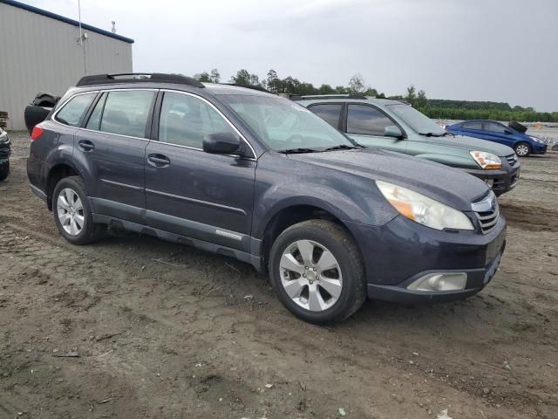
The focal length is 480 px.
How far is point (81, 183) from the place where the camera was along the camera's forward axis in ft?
16.4

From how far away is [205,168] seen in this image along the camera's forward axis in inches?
155

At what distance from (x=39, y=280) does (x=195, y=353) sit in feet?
6.48

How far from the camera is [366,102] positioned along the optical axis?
24.9 feet

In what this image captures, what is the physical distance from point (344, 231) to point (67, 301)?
227 cm

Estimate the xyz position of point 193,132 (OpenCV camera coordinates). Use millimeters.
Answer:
(-735, -667, 4176)

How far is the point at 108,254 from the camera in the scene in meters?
5.01

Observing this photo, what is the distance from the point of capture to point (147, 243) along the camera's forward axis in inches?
212

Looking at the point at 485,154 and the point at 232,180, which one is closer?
the point at 232,180

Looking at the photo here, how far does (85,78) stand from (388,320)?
4.12 m

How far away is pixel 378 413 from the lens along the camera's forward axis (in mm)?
2561

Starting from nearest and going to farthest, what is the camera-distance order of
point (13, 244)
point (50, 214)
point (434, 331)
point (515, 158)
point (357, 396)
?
1. point (357, 396)
2. point (434, 331)
3. point (13, 244)
4. point (50, 214)
5. point (515, 158)

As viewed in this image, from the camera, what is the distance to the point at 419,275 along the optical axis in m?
3.13

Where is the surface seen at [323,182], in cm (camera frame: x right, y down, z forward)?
(31, -19, 344)

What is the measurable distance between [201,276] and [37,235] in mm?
2420

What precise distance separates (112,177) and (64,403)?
2.51m

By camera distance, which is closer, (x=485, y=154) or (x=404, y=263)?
(x=404, y=263)

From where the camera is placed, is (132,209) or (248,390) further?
(132,209)

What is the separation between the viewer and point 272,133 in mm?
4047

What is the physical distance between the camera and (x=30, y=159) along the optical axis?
562 cm

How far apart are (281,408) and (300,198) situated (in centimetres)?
145

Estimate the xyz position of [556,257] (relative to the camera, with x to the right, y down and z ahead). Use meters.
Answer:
(3.05, 0.52, 5.30)

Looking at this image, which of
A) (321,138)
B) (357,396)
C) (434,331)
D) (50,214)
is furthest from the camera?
(50,214)
